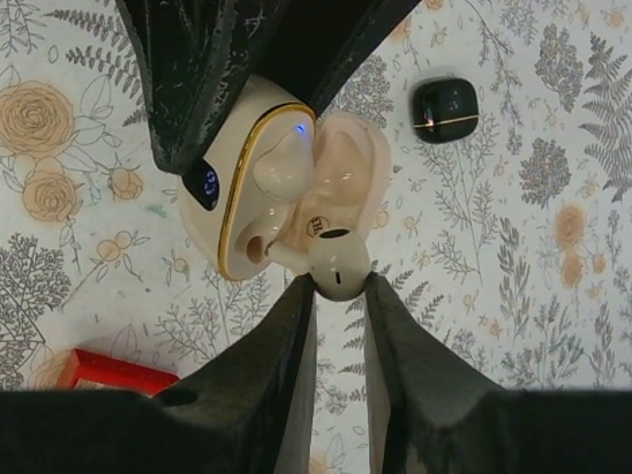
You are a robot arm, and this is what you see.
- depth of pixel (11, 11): 12 inches.
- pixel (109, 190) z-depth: 13 inches.
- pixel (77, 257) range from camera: 13 inches.
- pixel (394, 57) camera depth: 16 inches.
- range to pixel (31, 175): 12 inches.
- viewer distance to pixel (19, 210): 12 inches.
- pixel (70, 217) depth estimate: 13 inches.
